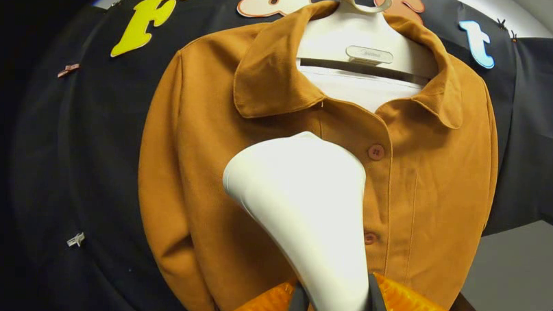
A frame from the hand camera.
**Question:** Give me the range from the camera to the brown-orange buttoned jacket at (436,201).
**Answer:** 18.7 cm

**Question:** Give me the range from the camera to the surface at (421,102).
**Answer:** 17.1 cm

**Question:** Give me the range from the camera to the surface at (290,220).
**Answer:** 11.1 cm

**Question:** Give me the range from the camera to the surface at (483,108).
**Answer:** 18.6 cm

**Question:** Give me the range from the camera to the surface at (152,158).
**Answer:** 19.6 cm

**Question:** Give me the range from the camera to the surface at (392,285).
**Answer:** 9.2 cm

